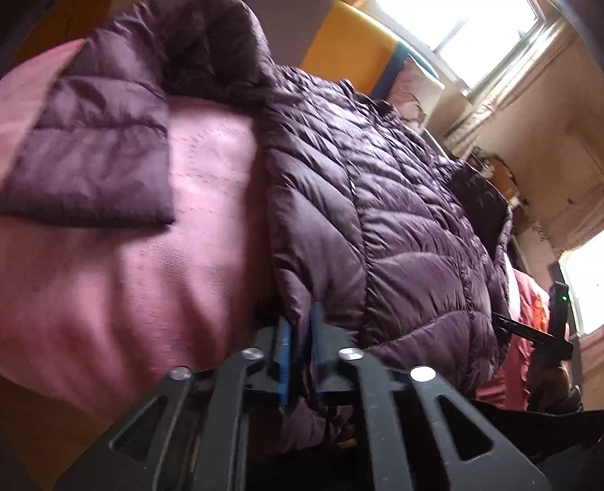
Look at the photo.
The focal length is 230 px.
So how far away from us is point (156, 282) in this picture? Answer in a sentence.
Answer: The camera is 111 millimetres from point (156, 282).
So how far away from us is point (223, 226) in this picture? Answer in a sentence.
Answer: The camera is 152 millimetres from point (223, 226).
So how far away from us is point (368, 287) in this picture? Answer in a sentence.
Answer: The camera is 149 millimetres from point (368, 287).
